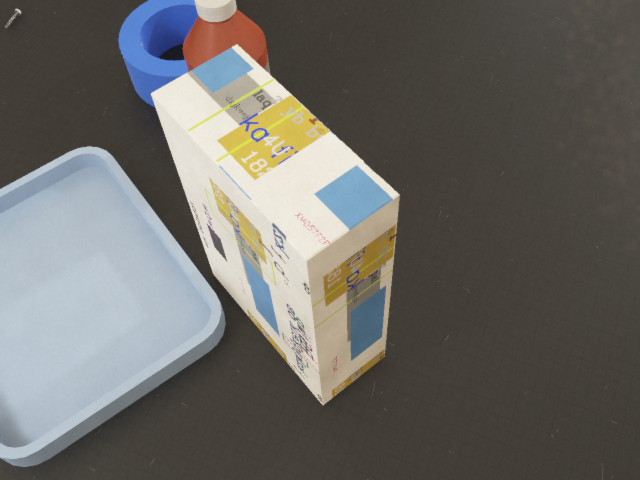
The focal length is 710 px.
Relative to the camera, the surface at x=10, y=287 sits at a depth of 58.7 centimetres.
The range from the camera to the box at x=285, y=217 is 35.8 centimetres.
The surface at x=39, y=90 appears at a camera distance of 70.7 centimetres.
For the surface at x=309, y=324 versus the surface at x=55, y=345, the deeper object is the surface at x=55, y=345.
